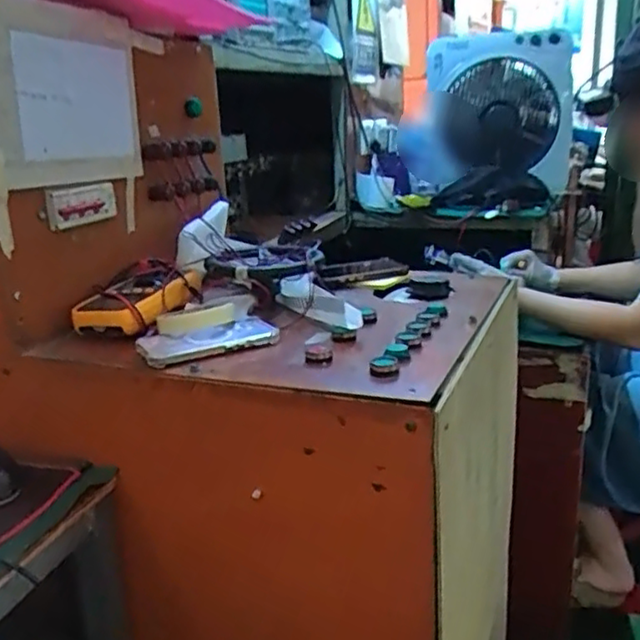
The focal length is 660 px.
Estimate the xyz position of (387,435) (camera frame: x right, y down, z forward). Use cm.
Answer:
(6.1, 10.4, 60.0)

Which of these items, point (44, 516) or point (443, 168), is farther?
point (443, 168)

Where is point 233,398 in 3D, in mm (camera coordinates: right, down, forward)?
(-87, 78, 662)

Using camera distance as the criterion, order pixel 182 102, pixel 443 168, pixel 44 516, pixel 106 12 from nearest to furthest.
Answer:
pixel 44 516
pixel 106 12
pixel 182 102
pixel 443 168

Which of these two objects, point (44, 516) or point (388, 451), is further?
point (44, 516)

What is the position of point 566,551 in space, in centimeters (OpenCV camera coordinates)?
(48.1, 45.3, 129.5)

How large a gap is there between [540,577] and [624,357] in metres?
0.478

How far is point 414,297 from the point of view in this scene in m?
0.928

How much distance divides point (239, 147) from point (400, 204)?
1.338 feet

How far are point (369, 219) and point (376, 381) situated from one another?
1.065m

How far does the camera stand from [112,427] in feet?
2.464

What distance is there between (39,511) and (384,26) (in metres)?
1.581

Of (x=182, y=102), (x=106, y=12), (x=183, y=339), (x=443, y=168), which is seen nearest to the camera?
(x=183, y=339)

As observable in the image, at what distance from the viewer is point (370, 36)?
1.735 metres

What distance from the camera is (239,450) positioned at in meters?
0.679

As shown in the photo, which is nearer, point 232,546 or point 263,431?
point 263,431

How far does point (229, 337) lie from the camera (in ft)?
2.522

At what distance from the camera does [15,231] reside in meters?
0.747

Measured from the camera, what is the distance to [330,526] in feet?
2.180

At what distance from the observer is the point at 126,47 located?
909 mm

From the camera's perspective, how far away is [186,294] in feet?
2.900

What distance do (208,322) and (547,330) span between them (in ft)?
2.235

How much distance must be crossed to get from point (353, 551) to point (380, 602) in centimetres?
5.9
